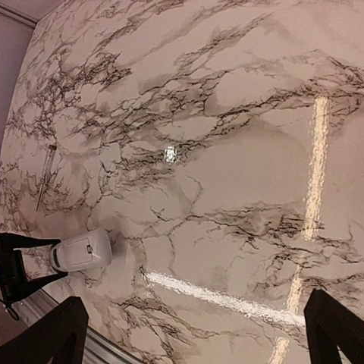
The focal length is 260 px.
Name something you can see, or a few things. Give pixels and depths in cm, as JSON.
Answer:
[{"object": "long thin grey stick", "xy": [47, 178], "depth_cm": 44.3}]

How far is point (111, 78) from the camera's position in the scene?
0.367 meters

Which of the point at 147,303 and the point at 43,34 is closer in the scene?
the point at 147,303

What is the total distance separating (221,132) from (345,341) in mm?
220

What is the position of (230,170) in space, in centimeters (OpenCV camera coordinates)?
(4.6, -1.1, 24.8)

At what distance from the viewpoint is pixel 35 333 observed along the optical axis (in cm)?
6.3

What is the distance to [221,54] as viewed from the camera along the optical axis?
266 millimetres

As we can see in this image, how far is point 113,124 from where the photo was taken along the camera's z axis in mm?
351

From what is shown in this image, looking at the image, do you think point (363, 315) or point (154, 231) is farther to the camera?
point (154, 231)

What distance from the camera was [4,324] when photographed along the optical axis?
1.882 ft

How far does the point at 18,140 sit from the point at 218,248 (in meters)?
0.577

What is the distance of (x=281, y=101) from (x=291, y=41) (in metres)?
0.069

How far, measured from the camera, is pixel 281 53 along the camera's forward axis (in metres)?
0.227

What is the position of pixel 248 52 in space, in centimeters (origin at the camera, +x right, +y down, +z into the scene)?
(7.0, -13.7, 24.7)

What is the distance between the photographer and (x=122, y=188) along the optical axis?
325 millimetres

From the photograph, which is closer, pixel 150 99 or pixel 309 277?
pixel 309 277

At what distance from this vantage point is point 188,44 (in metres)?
0.293

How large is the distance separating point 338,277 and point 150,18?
1.334 ft
